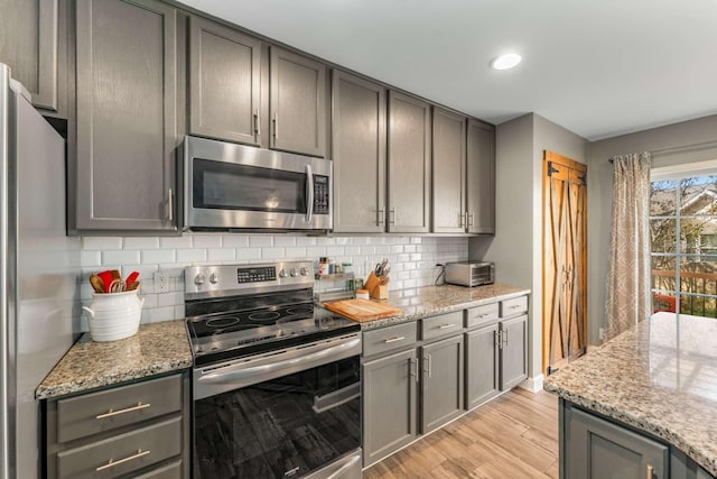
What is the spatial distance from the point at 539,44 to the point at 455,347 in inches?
77.4

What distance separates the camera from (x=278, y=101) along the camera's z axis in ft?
5.74

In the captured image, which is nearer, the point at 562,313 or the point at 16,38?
the point at 16,38

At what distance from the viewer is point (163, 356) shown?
1.19m

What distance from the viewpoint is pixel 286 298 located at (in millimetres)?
1997

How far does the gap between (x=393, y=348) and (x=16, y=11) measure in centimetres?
223

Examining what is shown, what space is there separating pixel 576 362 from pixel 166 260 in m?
2.02

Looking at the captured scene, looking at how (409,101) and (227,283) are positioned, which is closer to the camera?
(227,283)

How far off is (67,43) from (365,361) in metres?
2.01

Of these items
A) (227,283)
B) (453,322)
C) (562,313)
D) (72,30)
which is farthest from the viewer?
(562,313)

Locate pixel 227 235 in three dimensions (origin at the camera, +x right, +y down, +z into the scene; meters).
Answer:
(-0.81, -0.03, 1.87)

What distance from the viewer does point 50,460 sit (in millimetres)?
961

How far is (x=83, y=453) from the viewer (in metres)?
1.00

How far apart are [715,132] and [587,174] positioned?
37.8 inches

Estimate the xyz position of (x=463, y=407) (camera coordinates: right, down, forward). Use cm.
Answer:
(77, 124, 221)

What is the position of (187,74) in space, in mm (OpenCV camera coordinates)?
(-852, -821, 1495)

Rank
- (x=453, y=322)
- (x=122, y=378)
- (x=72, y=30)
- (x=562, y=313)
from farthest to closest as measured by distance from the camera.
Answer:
1. (x=562, y=313)
2. (x=453, y=322)
3. (x=72, y=30)
4. (x=122, y=378)

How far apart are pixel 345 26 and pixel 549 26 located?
107cm

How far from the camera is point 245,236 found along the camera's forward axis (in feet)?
6.37

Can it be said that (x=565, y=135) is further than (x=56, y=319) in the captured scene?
Yes

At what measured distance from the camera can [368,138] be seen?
2.13 meters

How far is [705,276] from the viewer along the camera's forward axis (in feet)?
9.49

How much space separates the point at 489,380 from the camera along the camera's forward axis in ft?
7.82
